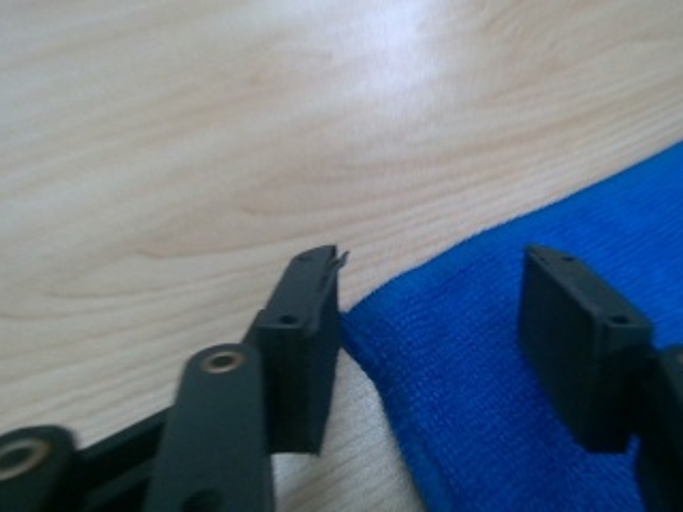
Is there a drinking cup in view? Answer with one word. No
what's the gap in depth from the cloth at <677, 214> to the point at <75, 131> 1.6 inches
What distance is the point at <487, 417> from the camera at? 3.4 inches
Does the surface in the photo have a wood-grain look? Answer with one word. Yes
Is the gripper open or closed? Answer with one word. Open
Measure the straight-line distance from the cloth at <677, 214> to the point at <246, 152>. 5.0 inches
